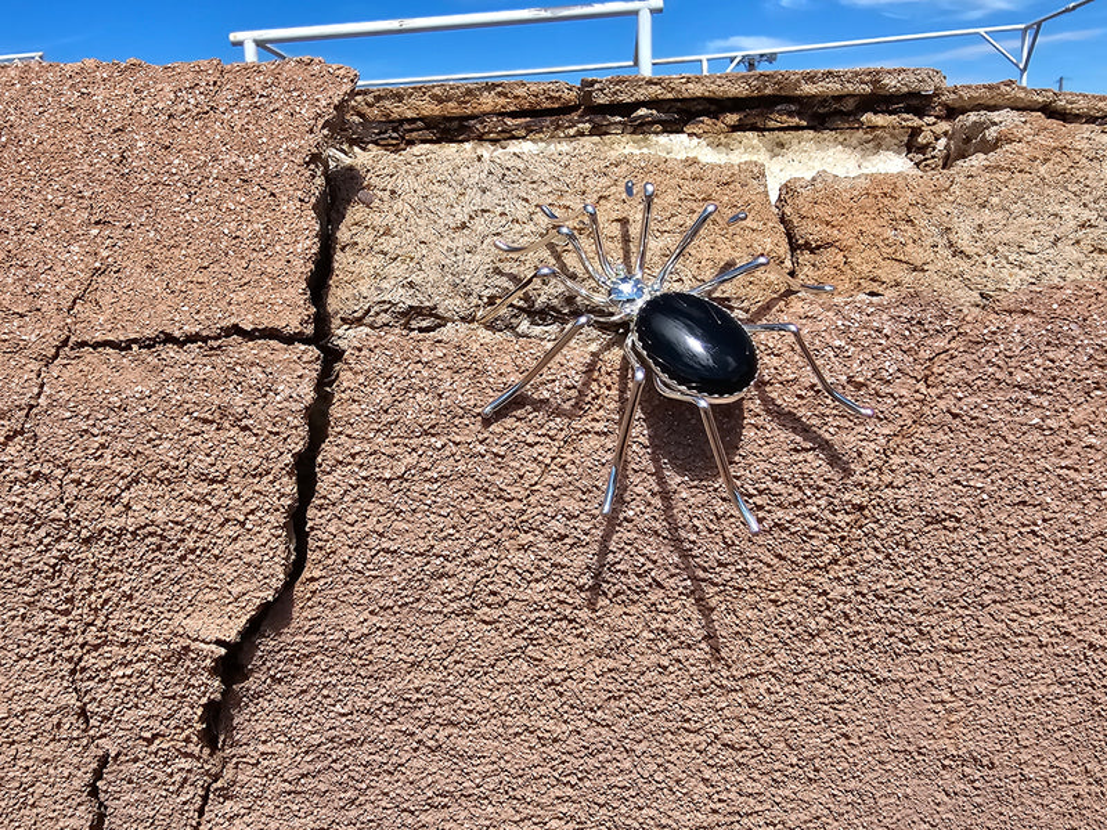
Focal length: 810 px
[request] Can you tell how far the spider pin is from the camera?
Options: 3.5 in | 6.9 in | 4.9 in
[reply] 6.9 in
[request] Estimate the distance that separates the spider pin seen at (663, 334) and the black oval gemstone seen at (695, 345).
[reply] 0.3 in
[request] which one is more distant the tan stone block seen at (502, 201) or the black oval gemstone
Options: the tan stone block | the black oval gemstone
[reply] the tan stone block
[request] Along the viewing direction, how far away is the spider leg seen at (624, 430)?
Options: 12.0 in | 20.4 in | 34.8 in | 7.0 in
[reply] 7.0 in
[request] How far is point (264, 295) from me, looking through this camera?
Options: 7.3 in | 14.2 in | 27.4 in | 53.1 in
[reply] 7.3 in
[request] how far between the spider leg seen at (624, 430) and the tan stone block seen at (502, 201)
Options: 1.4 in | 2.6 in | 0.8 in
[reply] 2.6 in
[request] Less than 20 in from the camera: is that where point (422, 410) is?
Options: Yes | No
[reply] Yes
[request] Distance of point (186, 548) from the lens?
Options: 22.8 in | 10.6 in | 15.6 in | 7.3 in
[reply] 7.3 in
